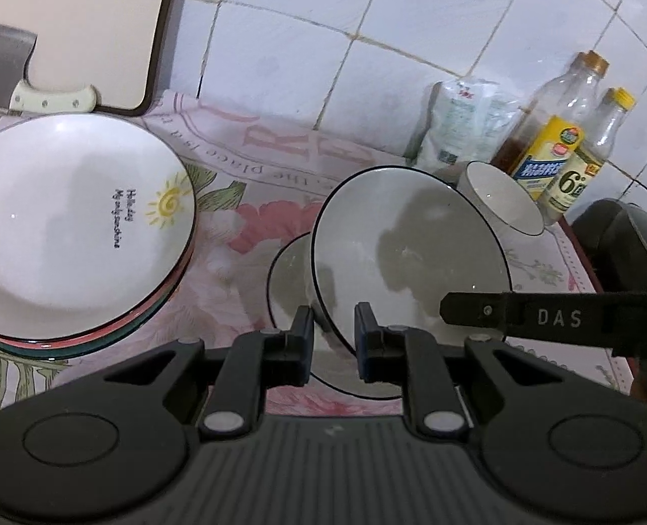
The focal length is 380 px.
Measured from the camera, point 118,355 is 21.1 cm away.
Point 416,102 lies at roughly 43.3 cm from the camera.
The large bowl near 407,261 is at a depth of 22.5 cm.
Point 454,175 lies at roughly 45.0 cm from the camera.
